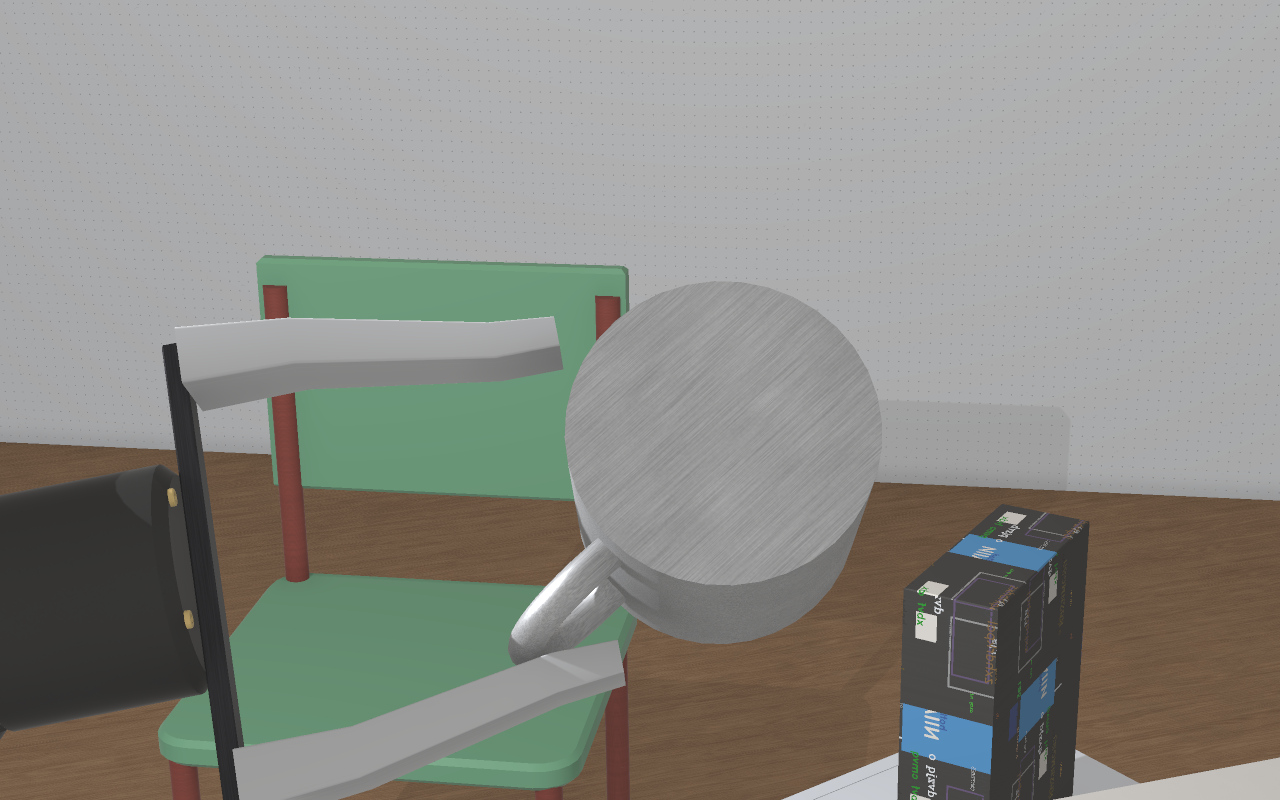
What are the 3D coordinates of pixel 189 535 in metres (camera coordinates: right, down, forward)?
(-0.124, 0.037, 0.574)

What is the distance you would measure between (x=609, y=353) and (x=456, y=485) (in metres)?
1.846

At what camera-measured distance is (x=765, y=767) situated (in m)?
2.935

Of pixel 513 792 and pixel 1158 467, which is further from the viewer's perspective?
pixel 1158 467

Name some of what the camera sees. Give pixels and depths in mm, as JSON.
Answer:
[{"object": "mug", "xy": [710, 469], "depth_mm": 541}]

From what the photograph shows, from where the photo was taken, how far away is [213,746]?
2.084 metres

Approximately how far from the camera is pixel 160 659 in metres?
0.549

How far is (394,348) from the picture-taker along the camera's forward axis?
58.3 cm

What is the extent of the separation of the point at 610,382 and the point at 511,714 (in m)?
0.093

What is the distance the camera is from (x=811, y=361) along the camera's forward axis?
0.550 m

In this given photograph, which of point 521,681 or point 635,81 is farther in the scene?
point 635,81

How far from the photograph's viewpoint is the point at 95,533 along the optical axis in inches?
21.57

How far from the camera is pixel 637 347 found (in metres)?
0.552

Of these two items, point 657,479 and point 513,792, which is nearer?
point 657,479

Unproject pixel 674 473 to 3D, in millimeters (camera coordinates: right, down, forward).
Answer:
(9, 19, 541)

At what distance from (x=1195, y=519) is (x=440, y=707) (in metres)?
3.369

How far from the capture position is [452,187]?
3.882 m

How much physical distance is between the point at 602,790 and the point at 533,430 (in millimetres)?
742
